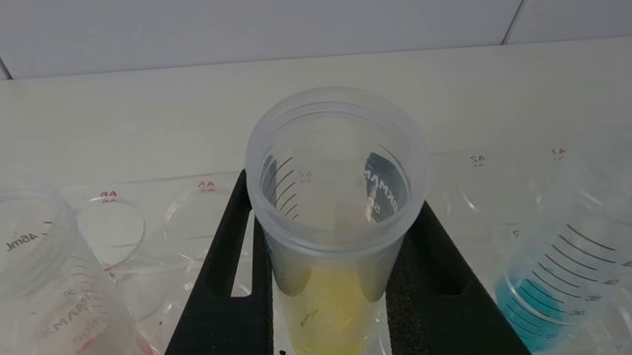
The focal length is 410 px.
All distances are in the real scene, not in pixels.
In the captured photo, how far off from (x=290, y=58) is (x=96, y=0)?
0.14 meters

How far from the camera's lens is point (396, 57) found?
1.109 feet

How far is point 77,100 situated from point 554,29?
0.38 m

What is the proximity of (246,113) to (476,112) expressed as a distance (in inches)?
6.62

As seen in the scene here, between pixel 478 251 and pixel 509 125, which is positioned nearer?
pixel 478 251

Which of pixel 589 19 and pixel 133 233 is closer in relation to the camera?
pixel 133 233

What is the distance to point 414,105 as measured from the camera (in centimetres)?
30.5

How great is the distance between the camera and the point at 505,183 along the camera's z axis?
26.9 cm

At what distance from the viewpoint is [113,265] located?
0.22m

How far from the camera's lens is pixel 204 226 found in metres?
0.23

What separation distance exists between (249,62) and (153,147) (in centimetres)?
10.6

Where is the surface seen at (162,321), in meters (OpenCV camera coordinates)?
(-0.076, 0.072, 0.197)

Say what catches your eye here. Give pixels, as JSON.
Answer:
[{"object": "red-orange liquid tube", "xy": [76, 350]}]

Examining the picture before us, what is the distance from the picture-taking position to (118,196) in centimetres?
24.6

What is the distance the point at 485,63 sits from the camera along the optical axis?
345mm

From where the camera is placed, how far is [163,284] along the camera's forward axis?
8.29 inches

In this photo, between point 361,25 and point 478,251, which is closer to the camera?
point 478,251

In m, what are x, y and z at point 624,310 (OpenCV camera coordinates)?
(0.158, 0.069, 0.219)
